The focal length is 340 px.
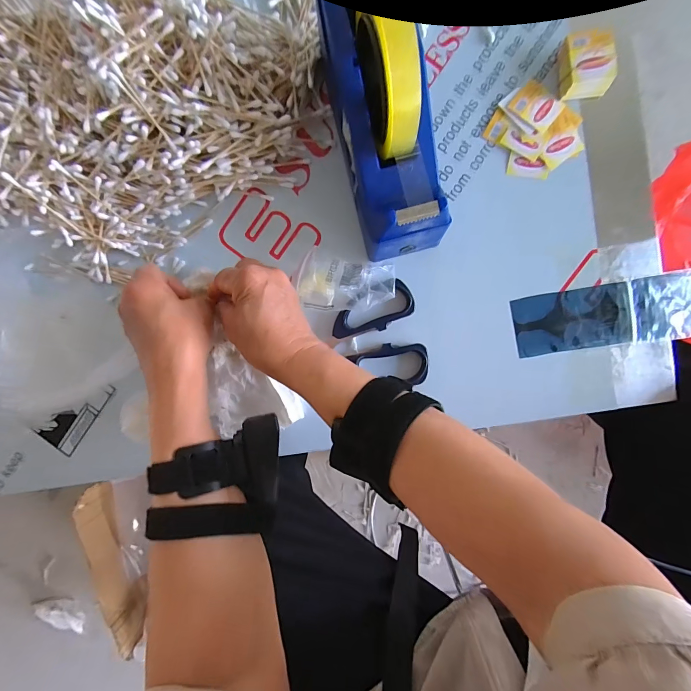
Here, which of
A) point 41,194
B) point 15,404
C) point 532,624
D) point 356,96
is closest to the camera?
point 532,624

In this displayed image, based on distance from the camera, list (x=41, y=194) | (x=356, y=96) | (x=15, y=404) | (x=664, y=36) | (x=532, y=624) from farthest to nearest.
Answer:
1. (x=664, y=36)
2. (x=15, y=404)
3. (x=41, y=194)
4. (x=356, y=96)
5. (x=532, y=624)

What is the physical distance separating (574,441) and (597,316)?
1.905 ft

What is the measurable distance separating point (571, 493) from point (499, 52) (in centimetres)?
82.6

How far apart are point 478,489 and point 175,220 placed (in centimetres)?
35.8

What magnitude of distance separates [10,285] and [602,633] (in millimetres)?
537

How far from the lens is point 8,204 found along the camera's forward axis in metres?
0.344

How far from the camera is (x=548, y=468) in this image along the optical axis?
768 mm

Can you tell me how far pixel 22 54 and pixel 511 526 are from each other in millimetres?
561

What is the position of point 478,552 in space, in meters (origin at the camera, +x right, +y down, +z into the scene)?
(0.072, 0.111, 0.184)

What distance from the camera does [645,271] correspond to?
334 mm

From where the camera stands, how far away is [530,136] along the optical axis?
1.088ft

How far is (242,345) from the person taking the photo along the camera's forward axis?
0.873 feet

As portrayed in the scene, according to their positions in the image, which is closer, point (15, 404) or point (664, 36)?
point (15, 404)

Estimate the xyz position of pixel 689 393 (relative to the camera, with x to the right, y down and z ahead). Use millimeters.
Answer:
(352, 49, 349)

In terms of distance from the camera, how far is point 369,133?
0.267m

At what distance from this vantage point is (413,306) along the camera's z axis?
0.339 meters

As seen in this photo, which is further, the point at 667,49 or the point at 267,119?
the point at 667,49

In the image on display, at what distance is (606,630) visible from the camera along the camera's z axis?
14.4cm

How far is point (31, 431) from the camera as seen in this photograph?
37.1 cm

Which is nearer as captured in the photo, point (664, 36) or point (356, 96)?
point (356, 96)

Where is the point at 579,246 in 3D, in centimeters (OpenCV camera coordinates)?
(23.1, -9.8, 33.8)

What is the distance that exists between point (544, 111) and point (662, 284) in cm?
20.3
